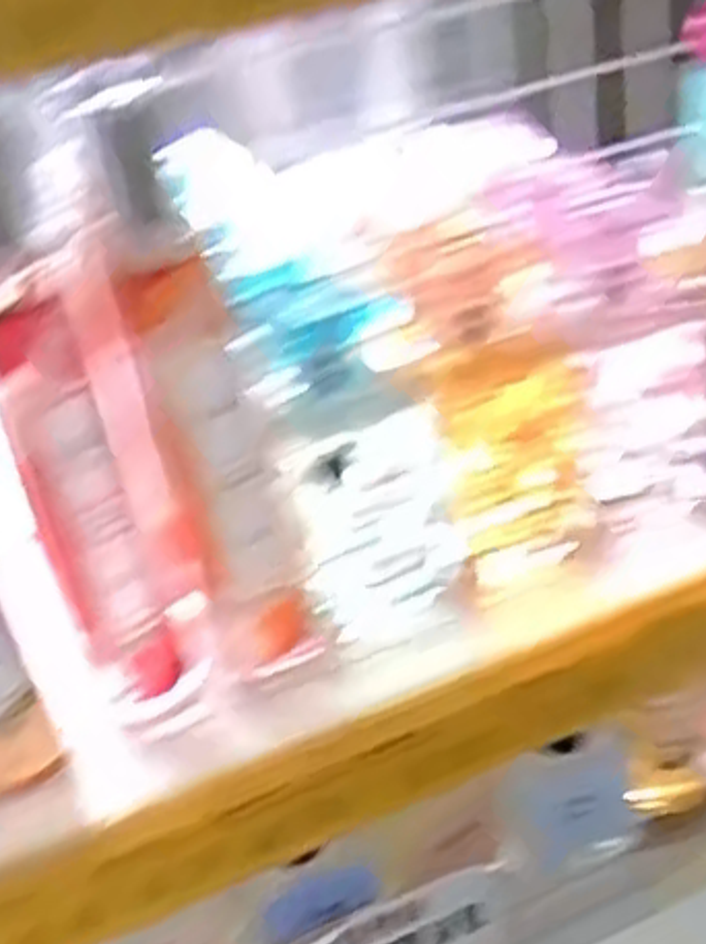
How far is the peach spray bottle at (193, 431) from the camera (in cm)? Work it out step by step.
Edge pixels: (95, 117), (277, 676)
Actual size ≈ 18.0 cm
Size in pixels = √((277 - 95)² + (676 - 117)²) = 588 px
Focal length ≈ 1240 px
Depth = focal length · actual size / size in pixels = 1240 · 18.0 / 588 = 38.0 cm
